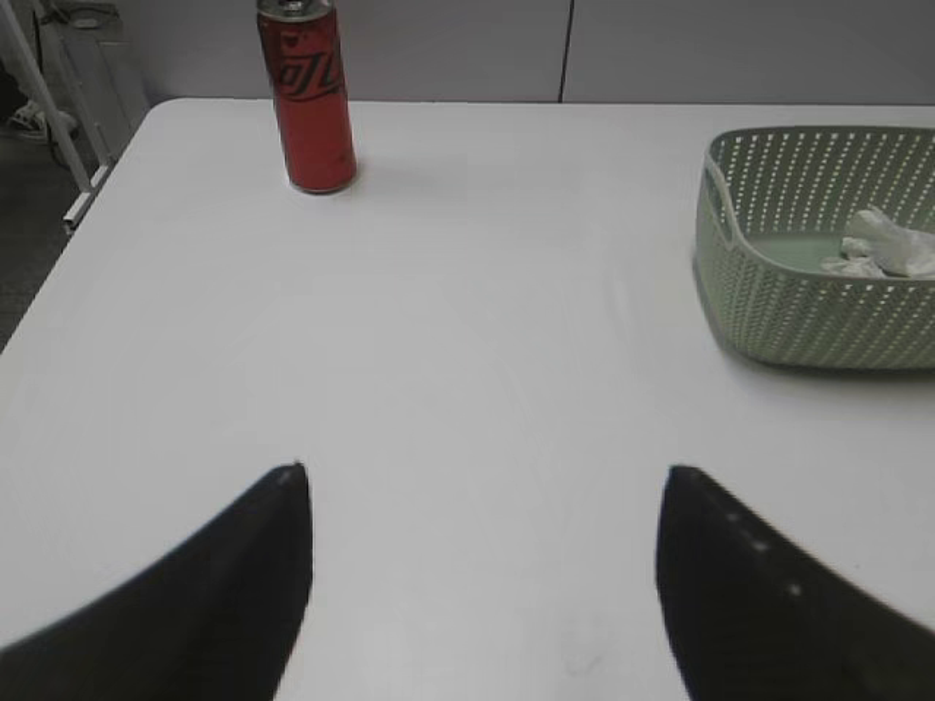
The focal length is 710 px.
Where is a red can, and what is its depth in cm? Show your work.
Location: (308, 95)
Edges: (273, 99), (345, 90)
Size in the image = sqrt((345 - 273)**2 + (99 - 90)**2) = 73 px
Physical size ~ 5.2 cm
Distance = focal length * physical size / size in the image = 710 * 5.2 / 73 = 50.6 cm
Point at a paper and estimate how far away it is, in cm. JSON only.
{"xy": [884, 246], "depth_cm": 49.8}
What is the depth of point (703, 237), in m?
0.470
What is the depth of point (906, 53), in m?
0.674
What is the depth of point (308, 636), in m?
0.338
